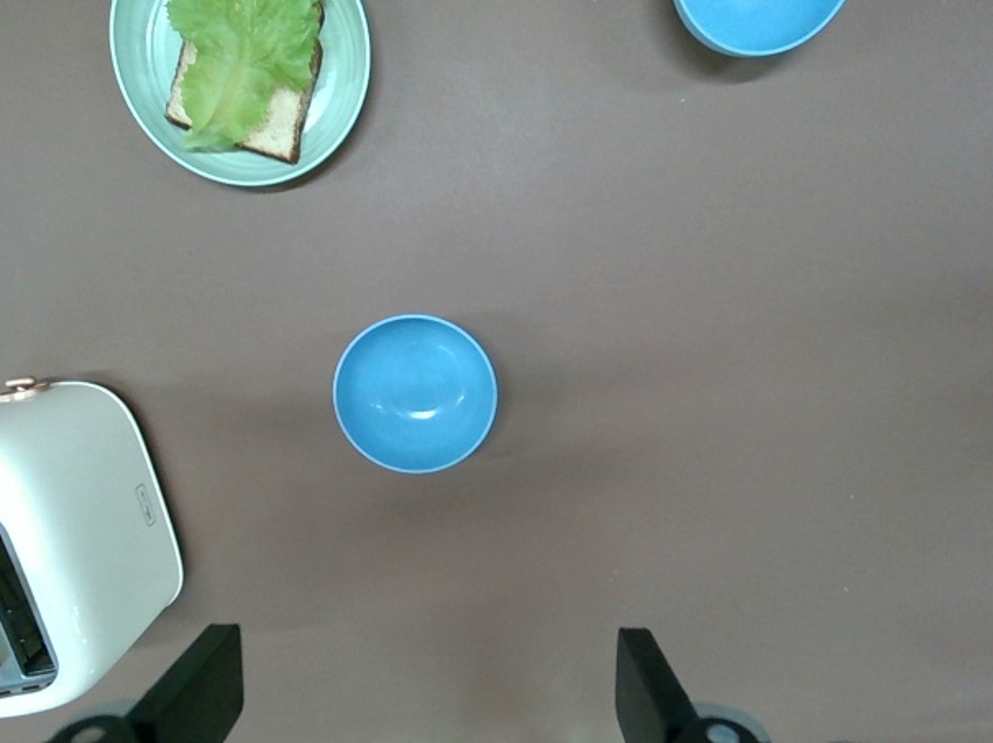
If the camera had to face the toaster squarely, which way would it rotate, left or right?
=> Left
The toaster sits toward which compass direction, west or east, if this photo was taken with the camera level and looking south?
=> East
